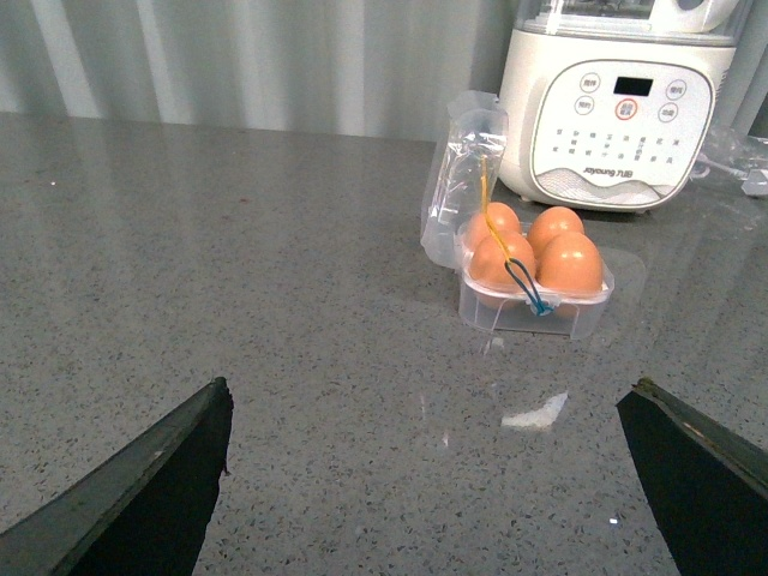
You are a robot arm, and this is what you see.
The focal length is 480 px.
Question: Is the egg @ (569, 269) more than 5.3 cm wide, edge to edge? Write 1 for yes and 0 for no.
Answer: 0

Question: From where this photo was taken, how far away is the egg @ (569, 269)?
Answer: ~31 cm

